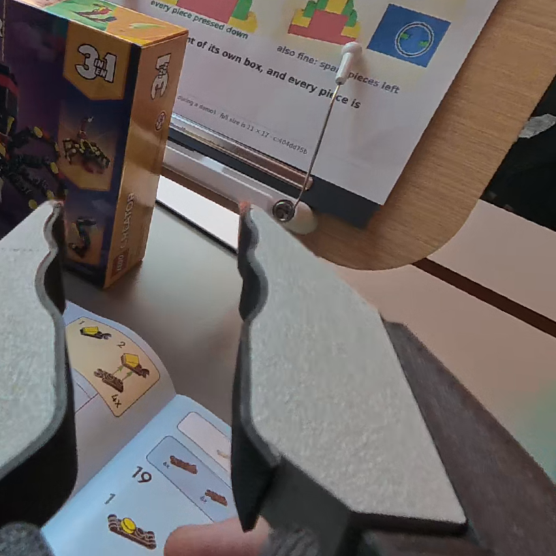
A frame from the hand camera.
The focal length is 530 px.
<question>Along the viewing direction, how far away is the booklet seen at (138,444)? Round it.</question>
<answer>The booklet seen at (138,444) sits about 22 centimetres away.</answer>
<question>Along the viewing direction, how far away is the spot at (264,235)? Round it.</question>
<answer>The spot at (264,235) sits about 12 centimetres away.</answer>
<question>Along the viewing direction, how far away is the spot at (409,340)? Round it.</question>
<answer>The spot at (409,340) sits about 10 centimetres away.</answer>
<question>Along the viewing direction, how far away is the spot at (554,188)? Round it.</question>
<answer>The spot at (554,188) sits about 188 centimetres away.</answer>
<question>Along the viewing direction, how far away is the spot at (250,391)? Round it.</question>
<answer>The spot at (250,391) sits about 8 centimetres away.</answer>
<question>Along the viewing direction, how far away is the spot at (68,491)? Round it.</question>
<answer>The spot at (68,491) sits about 7 centimetres away.</answer>
